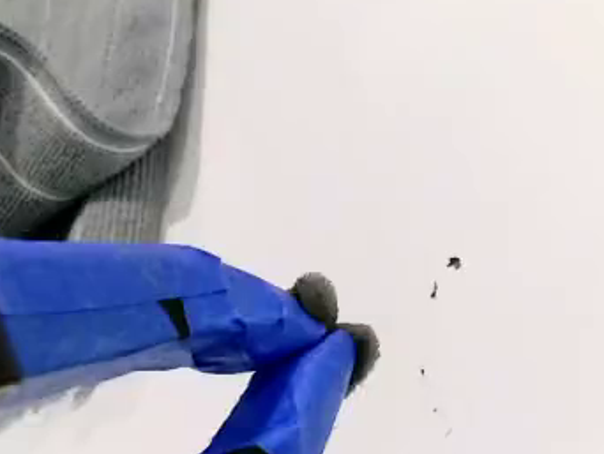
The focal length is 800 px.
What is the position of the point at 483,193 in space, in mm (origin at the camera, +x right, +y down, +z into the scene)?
(47, -9, 202)

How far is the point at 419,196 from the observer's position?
0.214 m

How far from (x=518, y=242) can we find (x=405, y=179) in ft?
0.139

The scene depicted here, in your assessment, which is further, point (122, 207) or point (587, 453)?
point (122, 207)

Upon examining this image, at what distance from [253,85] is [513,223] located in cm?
11.9

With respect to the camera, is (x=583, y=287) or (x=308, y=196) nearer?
(x=583, y=287)

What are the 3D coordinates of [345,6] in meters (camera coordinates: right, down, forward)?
(0.015, -0.074, 0.271)

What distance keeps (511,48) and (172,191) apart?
0.121 meters

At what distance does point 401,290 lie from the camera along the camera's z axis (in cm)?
20.3

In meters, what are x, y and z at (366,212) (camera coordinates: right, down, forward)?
(0.018, -0.004, 0.222)

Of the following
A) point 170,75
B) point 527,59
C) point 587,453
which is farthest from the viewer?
point 170,75

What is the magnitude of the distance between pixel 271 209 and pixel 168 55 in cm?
8.6

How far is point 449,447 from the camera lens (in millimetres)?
174

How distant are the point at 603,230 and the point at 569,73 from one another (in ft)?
0.161

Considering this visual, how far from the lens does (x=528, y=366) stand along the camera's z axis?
0.172 meters

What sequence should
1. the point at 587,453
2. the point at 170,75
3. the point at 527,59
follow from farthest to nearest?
1. the point at 170,75
2. the point at 527,59
3. the point at 587,453

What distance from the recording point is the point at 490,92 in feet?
0.711

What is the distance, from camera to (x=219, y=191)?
0.261 metres

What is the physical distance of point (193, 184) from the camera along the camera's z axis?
271 millimetres

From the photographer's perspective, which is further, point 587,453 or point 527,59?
point 527,59

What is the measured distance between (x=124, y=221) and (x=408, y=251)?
4.20 inches

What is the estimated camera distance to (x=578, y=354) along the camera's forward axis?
0.546 feet

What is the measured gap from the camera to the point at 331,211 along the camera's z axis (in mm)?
230
